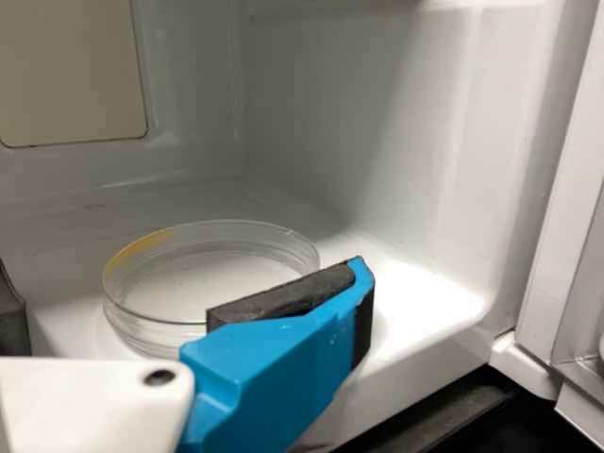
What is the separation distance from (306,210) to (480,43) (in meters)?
0.160

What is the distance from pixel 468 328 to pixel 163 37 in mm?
295

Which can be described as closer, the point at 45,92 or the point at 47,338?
the point at 47,338

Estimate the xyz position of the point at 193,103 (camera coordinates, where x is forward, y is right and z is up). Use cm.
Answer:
(35.5, -8.7, 10.0)

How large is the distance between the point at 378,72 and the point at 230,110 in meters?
0.184

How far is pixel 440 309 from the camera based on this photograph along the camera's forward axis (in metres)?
0.190

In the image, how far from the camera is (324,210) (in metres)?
0.290

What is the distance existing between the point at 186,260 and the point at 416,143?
0.135 metres

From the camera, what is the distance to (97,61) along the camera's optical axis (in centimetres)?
31.1

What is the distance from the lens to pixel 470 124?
0.175 metres

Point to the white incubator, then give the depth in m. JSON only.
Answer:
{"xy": [396, 132], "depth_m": 0.214}

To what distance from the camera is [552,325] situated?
0.174 metres

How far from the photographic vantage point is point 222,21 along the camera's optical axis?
34.2 cm

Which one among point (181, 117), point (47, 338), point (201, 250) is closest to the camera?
point (47, 338)

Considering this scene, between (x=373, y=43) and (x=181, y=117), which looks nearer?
(x=373, y=43)

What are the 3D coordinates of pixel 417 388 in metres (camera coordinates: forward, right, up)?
(0.180, 0.050, -0.070)

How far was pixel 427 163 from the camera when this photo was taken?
200 mm

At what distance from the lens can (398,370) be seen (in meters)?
0.168
